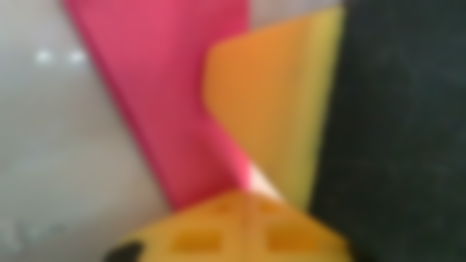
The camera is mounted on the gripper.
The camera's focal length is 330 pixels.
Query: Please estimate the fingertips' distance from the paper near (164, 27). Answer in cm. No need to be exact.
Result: 5
